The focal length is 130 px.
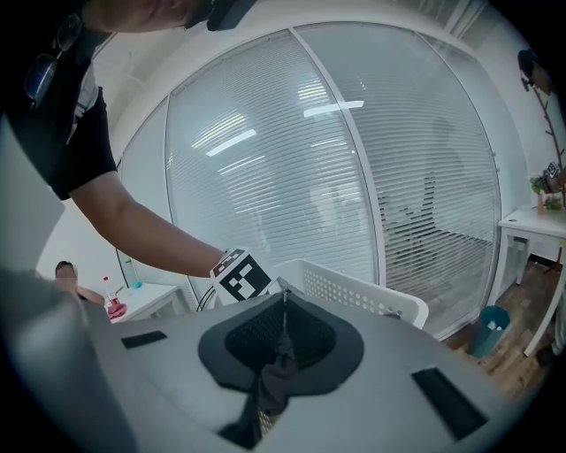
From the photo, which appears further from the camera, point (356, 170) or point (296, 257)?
point (296, 257)

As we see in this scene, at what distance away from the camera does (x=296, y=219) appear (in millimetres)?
568

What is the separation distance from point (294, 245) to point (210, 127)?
780 mm

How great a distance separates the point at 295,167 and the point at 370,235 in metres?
0.428

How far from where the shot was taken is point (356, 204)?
0.503 m

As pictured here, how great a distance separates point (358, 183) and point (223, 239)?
2.236 ft

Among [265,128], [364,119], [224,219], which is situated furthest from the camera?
[224,219]

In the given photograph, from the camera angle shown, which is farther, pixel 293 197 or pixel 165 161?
pixel 165 161

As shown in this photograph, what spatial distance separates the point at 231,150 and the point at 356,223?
26.40 inches

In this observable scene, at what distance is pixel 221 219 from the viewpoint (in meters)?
0.644

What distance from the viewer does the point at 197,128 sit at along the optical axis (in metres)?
0.612

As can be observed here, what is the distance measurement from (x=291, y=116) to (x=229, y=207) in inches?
20.34

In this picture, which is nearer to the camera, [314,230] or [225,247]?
[314,230]

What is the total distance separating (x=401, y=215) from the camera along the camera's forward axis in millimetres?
447

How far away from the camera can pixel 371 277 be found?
52.7 centimetres

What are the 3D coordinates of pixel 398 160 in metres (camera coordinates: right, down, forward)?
(0.470, -0.269, 0.418)

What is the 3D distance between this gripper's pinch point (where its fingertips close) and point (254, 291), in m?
0.078

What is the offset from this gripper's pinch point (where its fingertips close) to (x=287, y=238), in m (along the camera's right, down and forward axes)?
(0.025, 0.002, 0.481)

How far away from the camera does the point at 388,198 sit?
452 mm

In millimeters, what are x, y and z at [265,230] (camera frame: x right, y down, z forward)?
(-82, 20, 603)

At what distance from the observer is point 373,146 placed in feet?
1.430

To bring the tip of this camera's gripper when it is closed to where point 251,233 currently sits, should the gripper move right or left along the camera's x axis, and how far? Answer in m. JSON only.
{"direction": "left", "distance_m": 0.145}

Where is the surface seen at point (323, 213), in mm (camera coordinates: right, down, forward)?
(163, -51, 540)

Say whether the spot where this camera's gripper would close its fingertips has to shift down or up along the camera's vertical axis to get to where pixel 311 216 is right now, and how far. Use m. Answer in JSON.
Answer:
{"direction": "up", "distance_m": 0.094}

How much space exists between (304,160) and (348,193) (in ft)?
0.744

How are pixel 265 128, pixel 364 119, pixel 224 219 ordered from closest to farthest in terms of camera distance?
pixel 364 119
pixel 265 128
pixel 224 219

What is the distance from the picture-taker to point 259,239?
0.615 m
